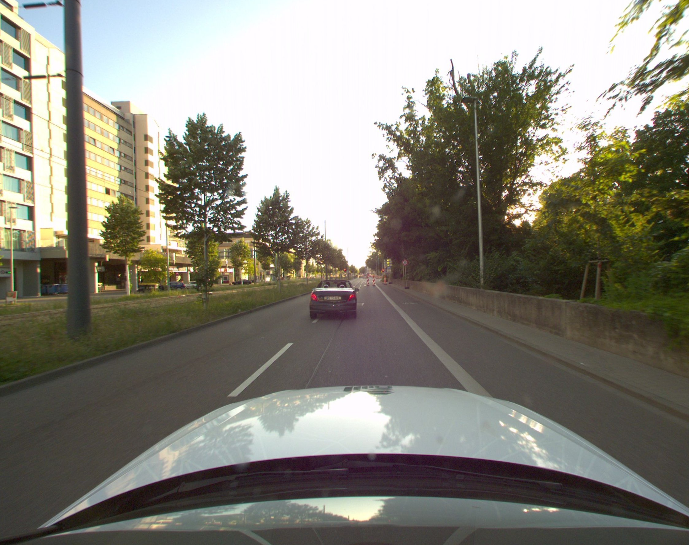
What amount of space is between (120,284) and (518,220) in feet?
210

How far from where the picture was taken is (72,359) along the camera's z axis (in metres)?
5.45

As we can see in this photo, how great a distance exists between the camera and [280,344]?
6800 mm

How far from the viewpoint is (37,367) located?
5139mm

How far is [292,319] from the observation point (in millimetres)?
10655

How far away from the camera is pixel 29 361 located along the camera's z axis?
4.94 m

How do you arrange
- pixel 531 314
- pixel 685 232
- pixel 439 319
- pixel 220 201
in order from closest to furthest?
1. pixel 685 232
2. pixel 531 314
3. pixel 439 319
4. pixel 220 201

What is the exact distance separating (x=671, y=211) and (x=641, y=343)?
3.15 meters

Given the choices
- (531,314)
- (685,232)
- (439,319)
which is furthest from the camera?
(439,319)

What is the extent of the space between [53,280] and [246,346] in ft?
178

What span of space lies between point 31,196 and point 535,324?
2011 inches

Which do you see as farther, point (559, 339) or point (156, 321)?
point (156, 321)

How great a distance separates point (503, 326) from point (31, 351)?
987 centimetres

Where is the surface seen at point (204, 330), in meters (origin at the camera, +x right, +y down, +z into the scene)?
(-3.93, 1.62, 8.72)

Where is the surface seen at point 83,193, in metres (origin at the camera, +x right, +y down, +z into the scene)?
(-5.67, -1.71, 6.92)

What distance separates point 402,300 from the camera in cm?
1817

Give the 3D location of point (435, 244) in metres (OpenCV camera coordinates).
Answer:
(7.81, -2.36, 24.88)

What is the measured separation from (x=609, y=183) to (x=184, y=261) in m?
67.4

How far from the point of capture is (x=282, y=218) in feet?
69.0

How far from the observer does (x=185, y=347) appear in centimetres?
668

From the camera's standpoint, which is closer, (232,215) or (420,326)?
(420,326)

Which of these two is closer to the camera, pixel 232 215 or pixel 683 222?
pixel 683 222

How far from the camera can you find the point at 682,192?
5.41 m
